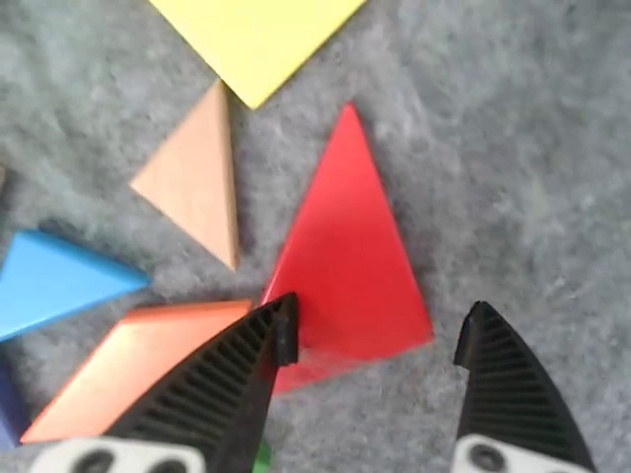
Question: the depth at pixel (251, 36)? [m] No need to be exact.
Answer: The estimated depth of pixel (251, 36) from the camera is 0.10 meters.

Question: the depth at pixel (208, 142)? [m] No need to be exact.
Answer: In this image, the depth of pixel (208, 142) is roughly 0.11 meters.

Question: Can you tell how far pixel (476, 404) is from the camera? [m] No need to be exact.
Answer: From the lens, pixel (476, 404) is about 0.09 meters away.

